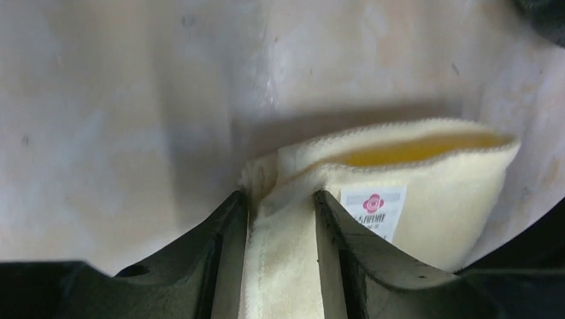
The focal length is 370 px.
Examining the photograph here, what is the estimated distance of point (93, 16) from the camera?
0.362ft

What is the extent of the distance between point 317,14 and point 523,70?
0.130 m

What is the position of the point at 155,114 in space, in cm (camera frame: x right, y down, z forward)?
(-4.4, -1.6, 12.8)

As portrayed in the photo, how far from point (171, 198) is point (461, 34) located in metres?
0.149

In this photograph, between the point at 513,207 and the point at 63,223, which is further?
the point at 513,207

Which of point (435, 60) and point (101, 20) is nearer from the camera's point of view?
point (101, 20)

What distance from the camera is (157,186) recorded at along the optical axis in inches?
5.39

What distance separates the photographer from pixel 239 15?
0.419 ft

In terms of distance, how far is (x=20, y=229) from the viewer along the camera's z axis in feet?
0.403

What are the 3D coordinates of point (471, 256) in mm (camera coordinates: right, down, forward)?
(119, 61, 233)

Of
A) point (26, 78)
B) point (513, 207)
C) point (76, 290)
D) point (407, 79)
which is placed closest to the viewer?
point (76, 290)

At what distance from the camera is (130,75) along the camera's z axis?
0.395ft

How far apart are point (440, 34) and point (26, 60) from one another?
161mm

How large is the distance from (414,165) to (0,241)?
162 mm

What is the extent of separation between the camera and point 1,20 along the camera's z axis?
0.102m

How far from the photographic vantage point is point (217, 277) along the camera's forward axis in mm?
87

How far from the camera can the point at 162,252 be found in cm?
8.6

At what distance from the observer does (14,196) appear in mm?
118

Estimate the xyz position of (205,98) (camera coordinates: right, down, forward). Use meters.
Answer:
(-0.028, -0.022, 0.133)

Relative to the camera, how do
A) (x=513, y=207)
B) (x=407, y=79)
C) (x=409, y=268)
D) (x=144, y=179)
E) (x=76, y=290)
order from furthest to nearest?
(x=513, y=207) > (x=407, y=79) > (x=144, y=179) > (x=409, y=268) > (x=76, y=290)

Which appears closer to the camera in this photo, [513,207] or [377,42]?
[377,42]

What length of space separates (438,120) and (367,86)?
4.1 centimetres
